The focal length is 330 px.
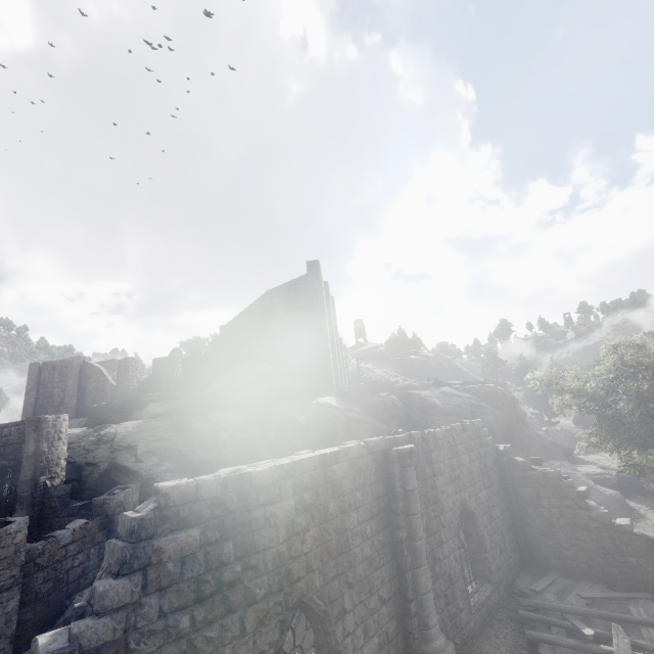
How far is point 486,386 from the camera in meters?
28.2

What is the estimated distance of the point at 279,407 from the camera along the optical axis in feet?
69.3

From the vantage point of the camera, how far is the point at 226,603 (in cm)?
603

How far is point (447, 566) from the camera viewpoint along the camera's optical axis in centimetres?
1105

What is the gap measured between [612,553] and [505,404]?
14.3 meters

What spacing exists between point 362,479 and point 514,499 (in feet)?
36.3

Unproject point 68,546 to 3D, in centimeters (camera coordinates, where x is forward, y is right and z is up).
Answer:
(1316, -1038, -882)

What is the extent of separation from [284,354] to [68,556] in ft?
63.0

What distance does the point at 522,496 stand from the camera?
15.9 metres

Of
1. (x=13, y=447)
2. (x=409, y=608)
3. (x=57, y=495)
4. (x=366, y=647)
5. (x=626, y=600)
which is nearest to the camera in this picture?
(x=366, y=647)

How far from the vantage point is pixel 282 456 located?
1944 centimetres

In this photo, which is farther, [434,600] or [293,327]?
[293,327]

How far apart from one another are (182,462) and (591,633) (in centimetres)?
1958

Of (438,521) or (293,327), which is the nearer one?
(438,521)

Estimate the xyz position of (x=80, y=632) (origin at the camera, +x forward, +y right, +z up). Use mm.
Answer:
(4664, -3520, -4351)

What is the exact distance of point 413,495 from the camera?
9891 millimetres

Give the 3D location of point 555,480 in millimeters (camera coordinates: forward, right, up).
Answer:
(15016, 10487, -7062)

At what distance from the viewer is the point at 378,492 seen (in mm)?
9695

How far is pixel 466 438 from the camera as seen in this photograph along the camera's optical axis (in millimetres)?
14555

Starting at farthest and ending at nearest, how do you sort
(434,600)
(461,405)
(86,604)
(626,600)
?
1. (461,405)
2. (626,600)
3. (434,600)
4. (86,604)

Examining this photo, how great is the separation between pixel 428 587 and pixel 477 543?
5005 mm

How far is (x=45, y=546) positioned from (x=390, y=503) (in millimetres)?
13357

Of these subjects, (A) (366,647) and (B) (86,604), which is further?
(A) (366,647)
